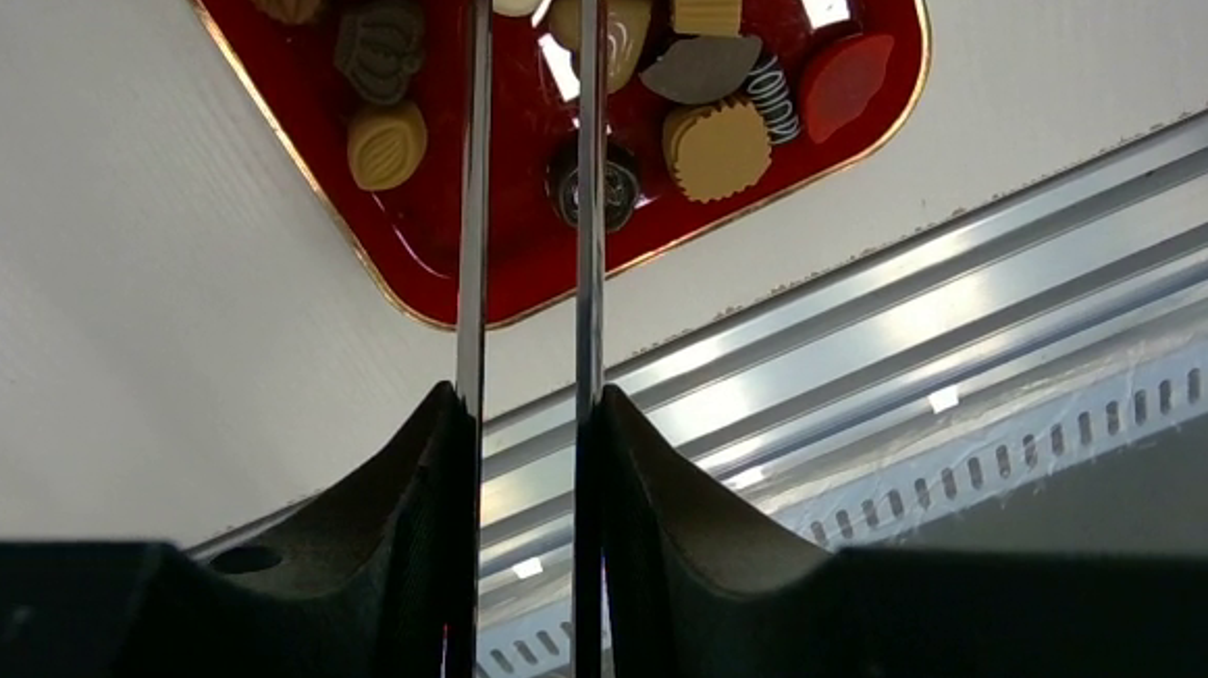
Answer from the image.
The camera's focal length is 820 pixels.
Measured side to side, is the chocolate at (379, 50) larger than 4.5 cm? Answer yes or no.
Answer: No.
